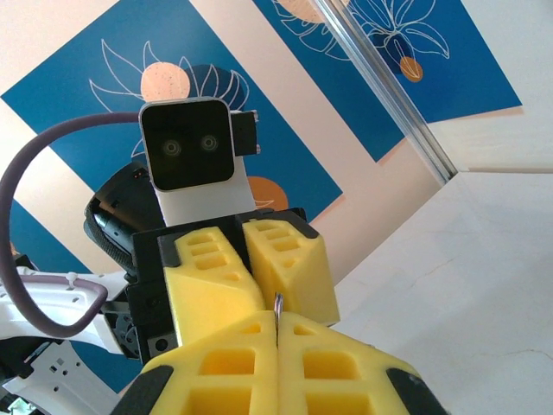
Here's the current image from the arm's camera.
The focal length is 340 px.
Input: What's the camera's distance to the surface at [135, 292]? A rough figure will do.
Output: 6 in
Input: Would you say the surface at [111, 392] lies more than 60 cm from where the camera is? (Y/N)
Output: N
